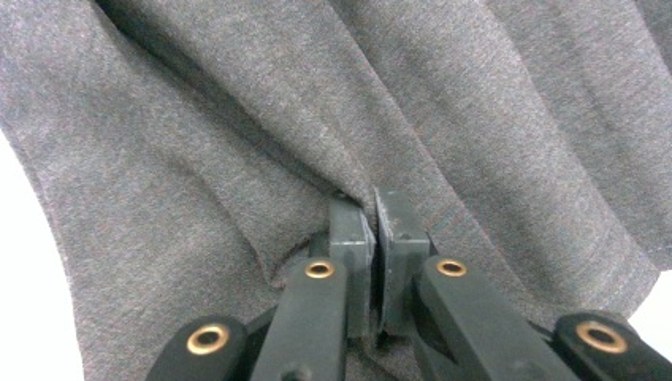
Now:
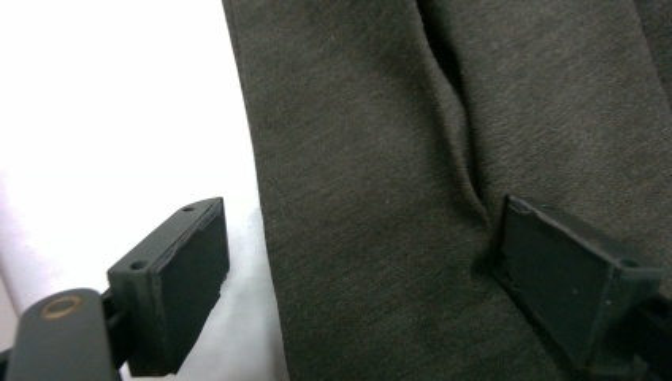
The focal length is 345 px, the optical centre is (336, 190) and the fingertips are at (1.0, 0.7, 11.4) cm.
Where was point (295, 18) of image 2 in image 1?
[83, 138]
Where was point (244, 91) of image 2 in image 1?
[54, 224]
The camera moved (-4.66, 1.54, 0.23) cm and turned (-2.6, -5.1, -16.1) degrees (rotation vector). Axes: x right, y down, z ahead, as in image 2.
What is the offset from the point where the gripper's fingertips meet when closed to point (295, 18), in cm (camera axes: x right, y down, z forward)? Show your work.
Match in image 1: (83, 138)
Lens distortion: small
With the camera's turn undone = (83, 138) rotated by (2.6, 5.1, 16.1) degrees = (149, 64)
Parallax in x = 149 - 295 = -146 px
Pixels from centre = 149 - 336 = -187 px
Depth = (focal length × move right - pixels from centre × move ahead) / parallax = (345 × (-4.66) - (-187) × 0.23) / (-146) = (-1607.7 - (-43.01)) / (-146) = -1564.69 / (-146) = 10.7 cm
Right of the camera = (x - centre x) × depth / focal length = (295 - 336) × 10.7 / 345 = -1.3 cm
Down from the camera = (y - centre y) × depth / focal length = (18 - 190) × 10.7 / 345 = -5.3 cm
Offset = (right, down, depth) - fingertips = (-1.3, -5.3, 10.7) - (1.0, 0.7, 11.4) = (-2.3, -6.0, -0.7) cm
Between the fingers? no
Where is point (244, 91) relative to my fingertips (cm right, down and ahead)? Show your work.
Match in image 1: (54, 224)
Lens distortion: small
With the camera's turn undone = (54, 224) rotated by (2.6, 5.1, 16.1) degrees = (105, 136)
Parallax in x = 105 - 244 = -139 px
Pixels from centre = 105 - 336 = -231 px
Depth = (focal length × move right - pixels from centre × move ahead) / parallax = (345 × (-4.66) - (-231) × 0.23) / (-139) = (-1607.7 - (-53.13)) / (-139) = -1554.57 / (-139) = 11.2 cm
Right of the camera = (x - centre x) × depth / focal length = (244 - 336) × 11.2 / 345 = -3.0 cm
Down from the camera = (y - centre y) × depth / focal length = (91 - 190) × 11.2 / 345 = -3.2 cm
Offset = (right, down, depth) - fingertips = (-3.0, -3.2, 11.2) - (1.0, 0.7, 11.4) = (-4.0, -3.9, -0.2) cm
Between the fingers? no
